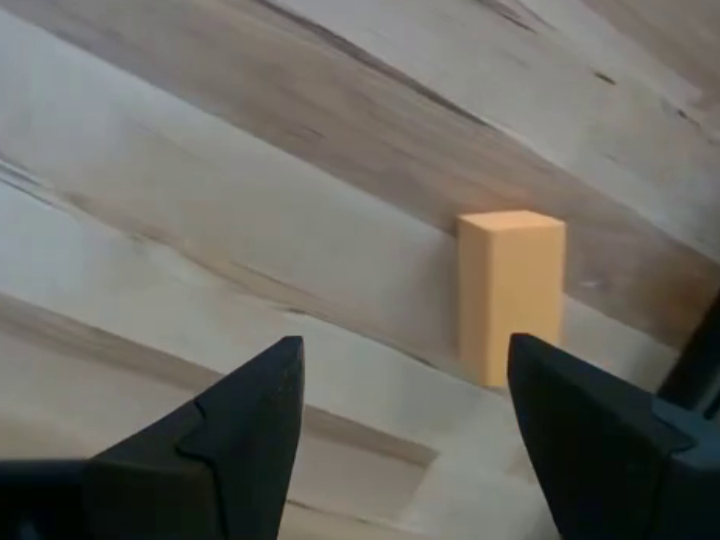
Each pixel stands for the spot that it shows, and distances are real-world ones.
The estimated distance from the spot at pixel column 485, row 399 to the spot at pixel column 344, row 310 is 8 cm.
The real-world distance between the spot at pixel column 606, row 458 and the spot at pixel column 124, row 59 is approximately 17 cm.
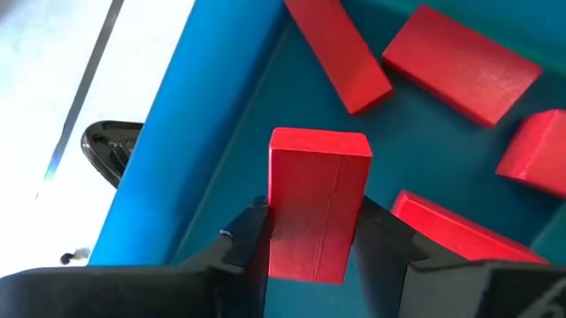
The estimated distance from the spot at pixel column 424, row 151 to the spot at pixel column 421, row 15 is 7 cm.
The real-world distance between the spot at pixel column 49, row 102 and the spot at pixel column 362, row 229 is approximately 195 cm.
